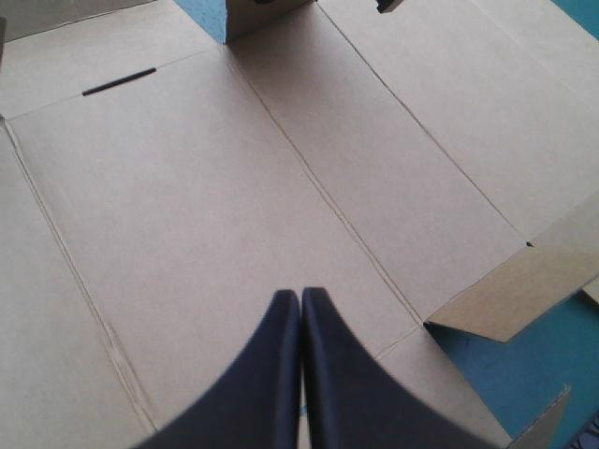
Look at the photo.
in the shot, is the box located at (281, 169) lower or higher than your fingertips The box located at (281, 169) is higher in the shot.
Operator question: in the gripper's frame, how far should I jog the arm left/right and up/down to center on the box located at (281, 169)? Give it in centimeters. Go 1.1 centimeters to the left and 3.3 centimeters down.
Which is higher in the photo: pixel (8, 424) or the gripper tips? The gripper tips are higher in the photo.
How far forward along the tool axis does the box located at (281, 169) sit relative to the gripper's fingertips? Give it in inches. I'd say 9.7 inches.
